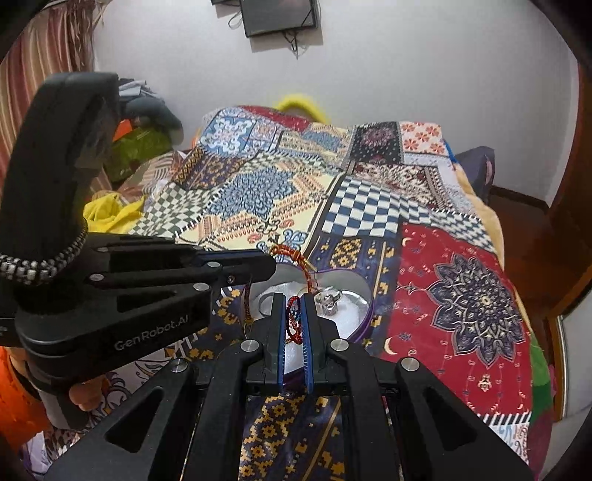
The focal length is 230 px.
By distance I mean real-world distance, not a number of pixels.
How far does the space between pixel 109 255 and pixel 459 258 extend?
0.284 m

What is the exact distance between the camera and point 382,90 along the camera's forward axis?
0.973 m

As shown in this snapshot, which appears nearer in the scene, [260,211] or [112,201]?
[260,211]

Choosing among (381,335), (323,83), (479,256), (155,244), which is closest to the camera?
(155,244)

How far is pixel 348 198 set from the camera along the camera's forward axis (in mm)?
278

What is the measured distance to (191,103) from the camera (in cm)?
128.1

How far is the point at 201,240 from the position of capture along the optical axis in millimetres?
258

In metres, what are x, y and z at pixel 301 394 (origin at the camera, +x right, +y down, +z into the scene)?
(0.009, 0.104, 0.133)

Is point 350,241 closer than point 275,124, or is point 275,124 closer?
point 350,241

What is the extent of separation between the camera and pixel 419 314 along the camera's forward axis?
15.7 centimetres

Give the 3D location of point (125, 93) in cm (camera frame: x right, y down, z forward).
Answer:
(-115.0, -106.8, 102.7)

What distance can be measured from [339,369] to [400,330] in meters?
0.108

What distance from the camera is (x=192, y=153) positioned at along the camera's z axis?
49.8 cm

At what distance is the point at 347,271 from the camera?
0.170m

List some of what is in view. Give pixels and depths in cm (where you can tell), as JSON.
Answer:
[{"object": "tin", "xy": [361, 300], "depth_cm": 15.3}, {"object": "silver ring", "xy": [328, 300]}]

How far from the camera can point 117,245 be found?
107 millimetres

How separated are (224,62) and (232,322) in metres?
1.504

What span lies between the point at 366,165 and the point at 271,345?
1.705 ft
